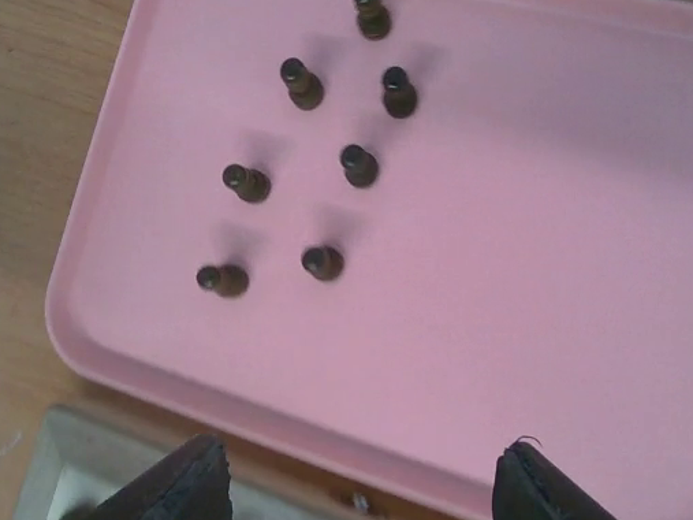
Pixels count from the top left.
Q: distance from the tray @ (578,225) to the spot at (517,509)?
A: 16.7 cm
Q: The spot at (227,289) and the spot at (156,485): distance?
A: 17.4 cm
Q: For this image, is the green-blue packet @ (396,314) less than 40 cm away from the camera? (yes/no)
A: green-blue packet not found
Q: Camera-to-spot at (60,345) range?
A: 25.3 cm
